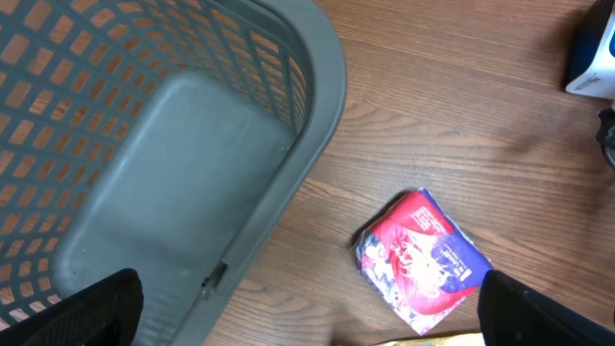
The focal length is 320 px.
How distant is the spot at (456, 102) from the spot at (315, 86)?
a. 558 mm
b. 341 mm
b

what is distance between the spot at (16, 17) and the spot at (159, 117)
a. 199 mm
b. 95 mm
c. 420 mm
a

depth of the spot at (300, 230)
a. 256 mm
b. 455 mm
b

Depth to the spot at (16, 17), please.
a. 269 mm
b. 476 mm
a

